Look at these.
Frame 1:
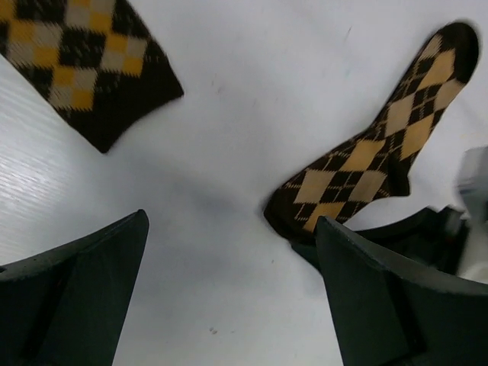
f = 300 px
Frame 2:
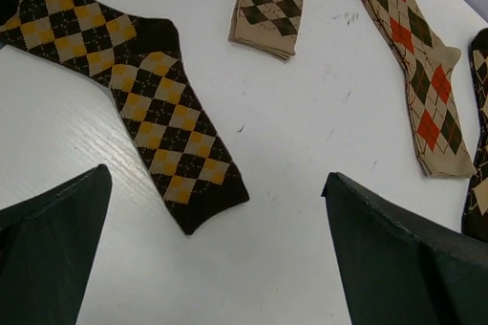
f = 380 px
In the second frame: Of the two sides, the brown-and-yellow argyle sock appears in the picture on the left.
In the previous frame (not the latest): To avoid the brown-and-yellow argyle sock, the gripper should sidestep right.
